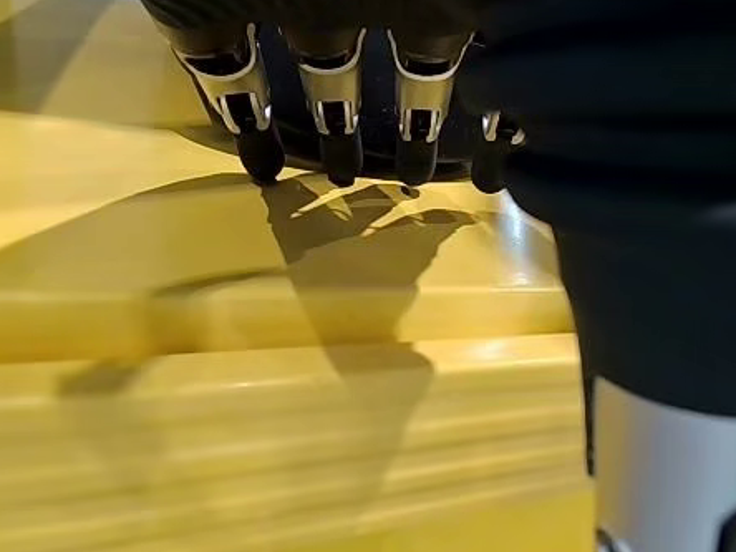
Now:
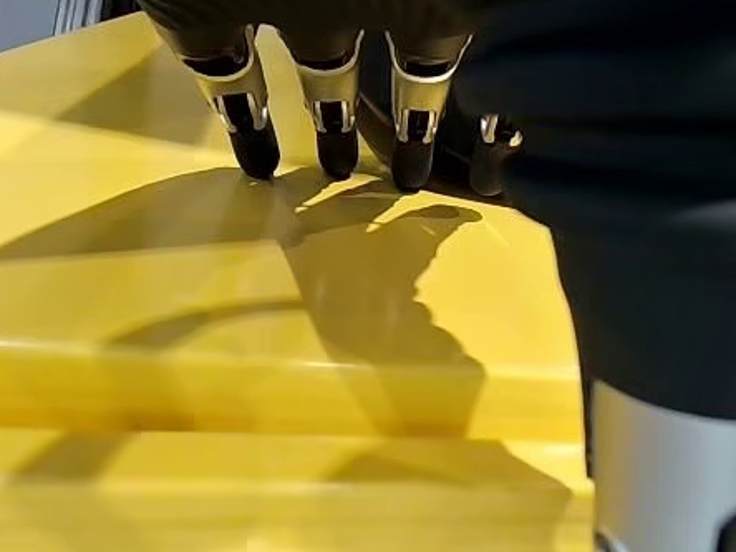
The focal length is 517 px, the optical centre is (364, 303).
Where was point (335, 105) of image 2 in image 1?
on the gripper
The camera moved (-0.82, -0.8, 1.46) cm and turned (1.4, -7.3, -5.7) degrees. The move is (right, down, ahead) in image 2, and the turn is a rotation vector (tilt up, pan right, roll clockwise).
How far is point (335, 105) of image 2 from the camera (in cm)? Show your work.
Match in image 1: it moves with the camera, so can't triangulate
Depth by eye ≈ 16.3 cm
